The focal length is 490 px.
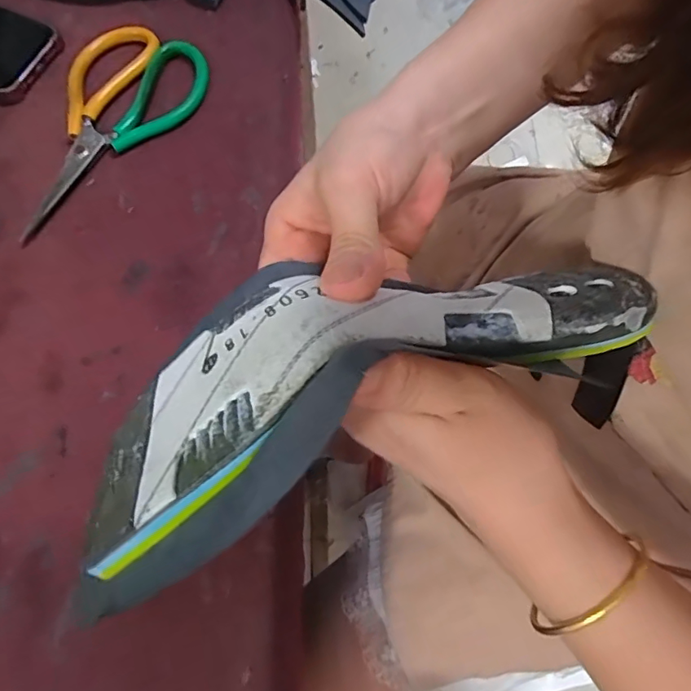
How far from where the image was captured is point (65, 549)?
290mm

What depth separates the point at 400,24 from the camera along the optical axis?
1294 millimetres

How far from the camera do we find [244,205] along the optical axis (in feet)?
1.174

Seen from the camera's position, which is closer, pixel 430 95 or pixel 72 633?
pixel 430 95

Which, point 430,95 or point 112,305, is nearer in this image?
point 430,95

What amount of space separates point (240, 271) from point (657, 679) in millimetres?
308

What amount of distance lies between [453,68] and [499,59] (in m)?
0.026

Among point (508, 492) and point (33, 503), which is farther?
point (33, 503)

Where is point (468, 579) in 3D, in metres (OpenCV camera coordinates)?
(0.088, 0.167, 0.352)

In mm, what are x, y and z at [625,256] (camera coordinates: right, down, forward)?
(125, -40, 221)

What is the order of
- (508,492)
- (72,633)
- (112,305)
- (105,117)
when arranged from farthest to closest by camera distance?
(105,117) > (112,305) > (72,633) > (508,492)

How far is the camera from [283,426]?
5.50 inches

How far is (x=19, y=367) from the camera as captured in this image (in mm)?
322

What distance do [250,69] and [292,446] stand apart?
0.372m

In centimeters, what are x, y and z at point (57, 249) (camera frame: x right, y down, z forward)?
(-20.4, -6.8, 34.9)

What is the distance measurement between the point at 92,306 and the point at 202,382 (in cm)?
20.9

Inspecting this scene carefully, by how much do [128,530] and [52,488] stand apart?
0.642ft

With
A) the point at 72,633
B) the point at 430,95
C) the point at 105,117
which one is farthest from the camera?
the point at 105,117

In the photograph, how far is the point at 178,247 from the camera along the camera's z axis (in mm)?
354

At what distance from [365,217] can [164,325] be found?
0.196 metres

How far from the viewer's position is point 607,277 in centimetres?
21.5

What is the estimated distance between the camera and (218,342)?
18.7 cm

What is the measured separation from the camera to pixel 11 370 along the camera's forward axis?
32.1 cm
